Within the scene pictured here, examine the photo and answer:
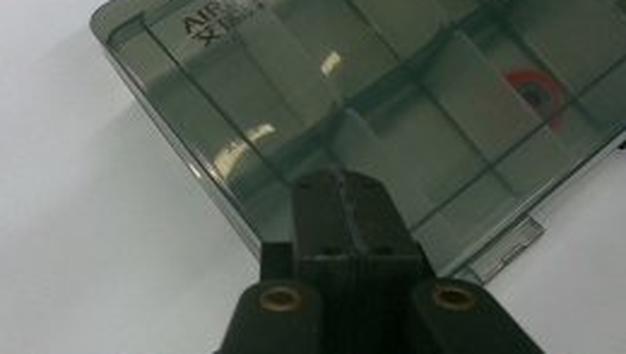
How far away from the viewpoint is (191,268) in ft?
0.636

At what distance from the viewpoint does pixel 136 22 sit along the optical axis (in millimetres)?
176

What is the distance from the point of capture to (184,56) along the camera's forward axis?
17.4 centimetres

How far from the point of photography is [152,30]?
17.6 cm

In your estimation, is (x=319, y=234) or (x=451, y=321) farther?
(x=319, y=234)

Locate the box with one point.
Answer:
[432, 71]

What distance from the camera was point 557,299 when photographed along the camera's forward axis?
0.670 ft

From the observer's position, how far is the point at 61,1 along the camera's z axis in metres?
0.215

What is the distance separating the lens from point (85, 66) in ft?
0.686

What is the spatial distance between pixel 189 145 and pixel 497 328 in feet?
0.394

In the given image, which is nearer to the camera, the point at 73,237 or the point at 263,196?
the point at 263,196

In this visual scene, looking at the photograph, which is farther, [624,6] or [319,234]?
[624,6]

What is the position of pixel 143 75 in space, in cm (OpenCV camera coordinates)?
(-5.6, -3.3, 16.9)

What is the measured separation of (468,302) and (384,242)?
0.017 m

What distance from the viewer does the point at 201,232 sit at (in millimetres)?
197

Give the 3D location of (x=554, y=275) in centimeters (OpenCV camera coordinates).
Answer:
(9.4, 3.8, 20.6)

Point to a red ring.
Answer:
(538, 90)

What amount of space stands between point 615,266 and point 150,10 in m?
0.200

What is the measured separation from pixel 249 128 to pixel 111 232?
0.230 feet
